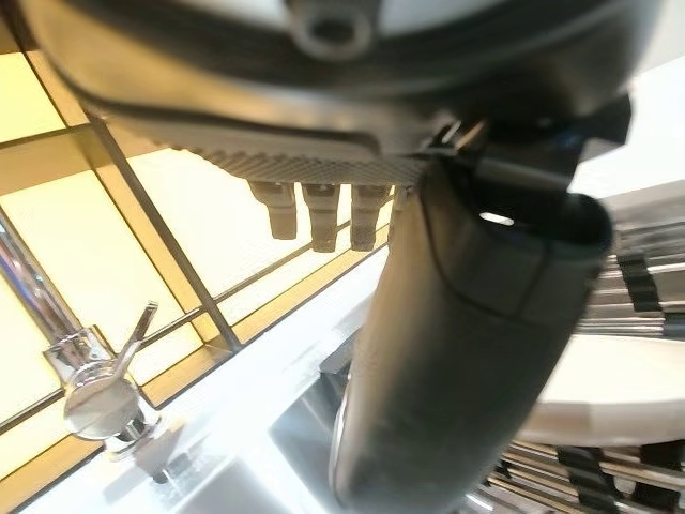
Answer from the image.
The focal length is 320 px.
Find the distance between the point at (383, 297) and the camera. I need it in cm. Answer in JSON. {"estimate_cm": 6.9}
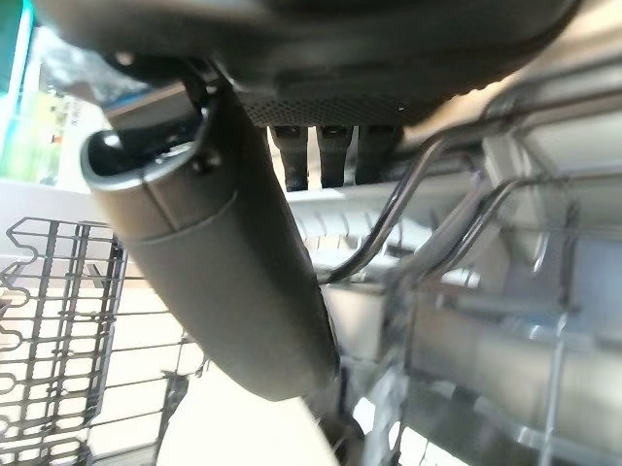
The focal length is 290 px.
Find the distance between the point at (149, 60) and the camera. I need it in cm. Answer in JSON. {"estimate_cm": 5.2}
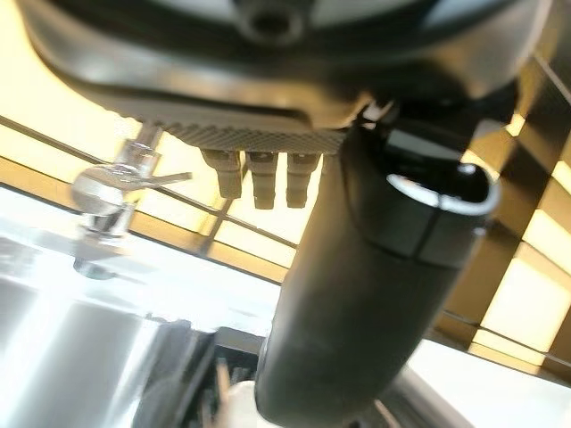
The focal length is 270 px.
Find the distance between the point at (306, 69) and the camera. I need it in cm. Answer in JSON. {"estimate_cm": 4.8}
